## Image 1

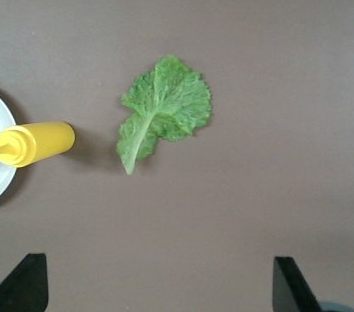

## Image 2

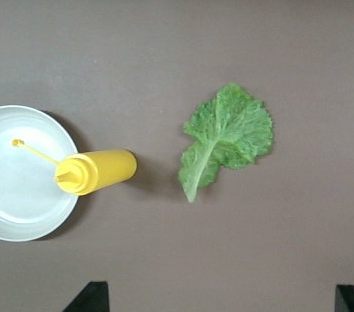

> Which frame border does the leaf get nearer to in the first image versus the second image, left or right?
left
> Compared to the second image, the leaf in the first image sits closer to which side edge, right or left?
left
